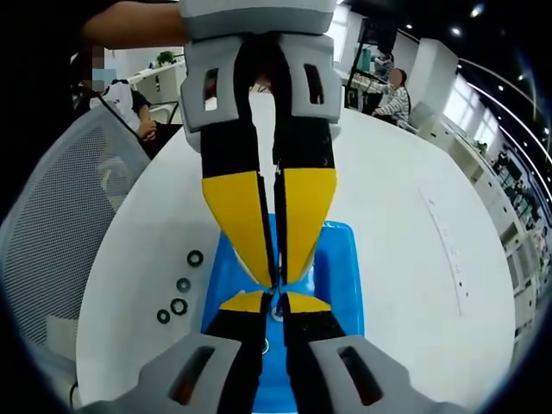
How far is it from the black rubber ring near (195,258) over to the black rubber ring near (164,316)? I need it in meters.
Roughly 0.077 m.
